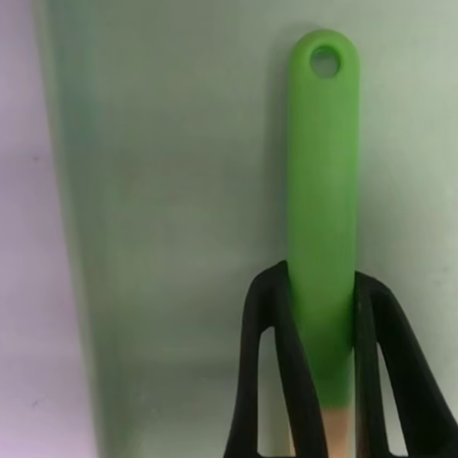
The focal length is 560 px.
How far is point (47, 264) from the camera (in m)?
0.133
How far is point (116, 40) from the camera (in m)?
0.117
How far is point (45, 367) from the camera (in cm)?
14.1
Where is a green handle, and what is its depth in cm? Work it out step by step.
Position in the image: (322, 182)
Opposite edges: (288, 218), (356, 219)
Apparent span = √((356 - 288)² + (219 - 218)²) = 68 px
Actual span ≈ 1.4 cm
Depth = focal length × actual span / apparent span = 560 × 1.4 / 68 = 11.5 cm
